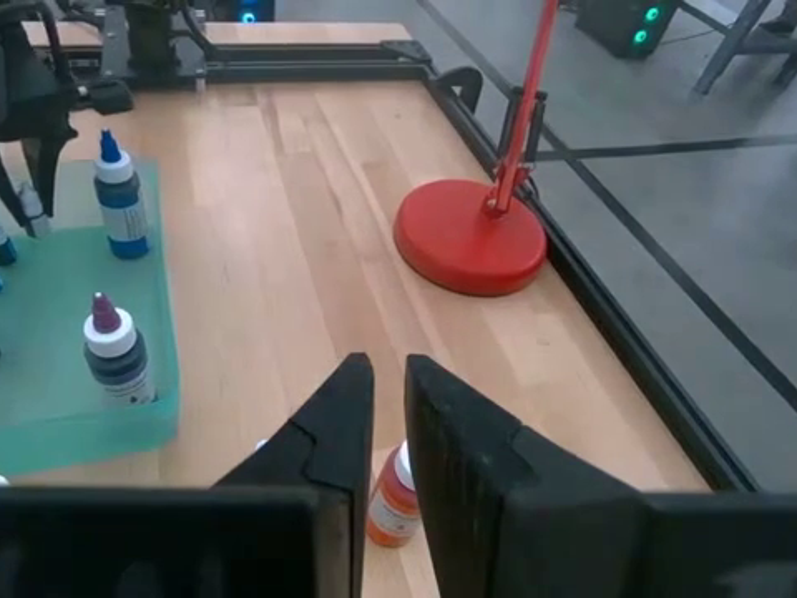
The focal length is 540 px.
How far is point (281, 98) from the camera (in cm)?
69.7
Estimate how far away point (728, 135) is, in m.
2.842
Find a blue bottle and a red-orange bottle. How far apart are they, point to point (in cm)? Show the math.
Blue bottle: at (117, 185), depth ≈ 41.9 cm
Red-orange bottle: at (394, 517), depth ≈ 31.1 cm
Offset in the image plane ≈ 29.5 cm
Depth offset = 41.9 − 31.1 = 10.8 cm
Straight-line distance = √(offset in the image plane² + depth offset²) = √(29.5² + 10.8²) = 31.4 cm
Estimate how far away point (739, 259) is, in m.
2.138
